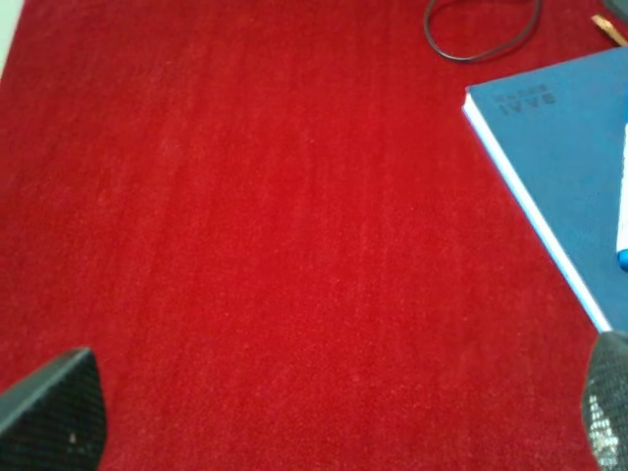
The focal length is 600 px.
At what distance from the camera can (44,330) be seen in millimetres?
373

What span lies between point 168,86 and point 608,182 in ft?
1.07

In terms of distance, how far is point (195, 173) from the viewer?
42.9 cm

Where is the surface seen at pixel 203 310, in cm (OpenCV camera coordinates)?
(-6.9, 4.9, 37.5)

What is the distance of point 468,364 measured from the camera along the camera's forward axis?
1.151ft

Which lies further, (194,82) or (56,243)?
(194,82)

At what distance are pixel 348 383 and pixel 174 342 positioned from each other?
10.9cm

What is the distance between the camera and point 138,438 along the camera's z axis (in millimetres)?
338

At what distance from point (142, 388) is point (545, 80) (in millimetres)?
342

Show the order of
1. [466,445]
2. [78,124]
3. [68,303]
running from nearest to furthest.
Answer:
1. [466,445]
2. [68,303]
3. [78,124]

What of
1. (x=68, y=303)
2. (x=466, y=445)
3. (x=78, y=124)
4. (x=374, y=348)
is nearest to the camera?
(x=466, y=445)

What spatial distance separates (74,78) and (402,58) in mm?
262

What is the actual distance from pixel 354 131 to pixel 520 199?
12.7 centimetres

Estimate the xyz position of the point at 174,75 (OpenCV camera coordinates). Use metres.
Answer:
(-0.111, -0.125, 0.477)

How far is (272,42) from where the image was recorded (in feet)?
1.61

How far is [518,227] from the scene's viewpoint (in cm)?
39.5

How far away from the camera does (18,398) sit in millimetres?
94

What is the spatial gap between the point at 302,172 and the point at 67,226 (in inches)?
6.52

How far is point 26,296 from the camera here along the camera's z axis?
15.15 inches

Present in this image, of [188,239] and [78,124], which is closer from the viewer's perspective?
[188,239]

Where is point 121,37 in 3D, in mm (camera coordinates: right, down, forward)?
(-160, -162, 501)

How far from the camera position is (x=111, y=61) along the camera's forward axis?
488 millimetres
